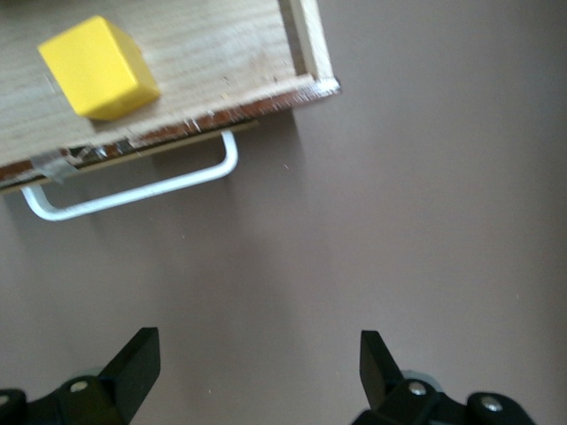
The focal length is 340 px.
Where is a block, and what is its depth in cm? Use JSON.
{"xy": [97, 68], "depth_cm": 22.8}
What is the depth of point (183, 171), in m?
0.408
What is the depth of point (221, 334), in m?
0.442
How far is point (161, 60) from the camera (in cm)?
27.4
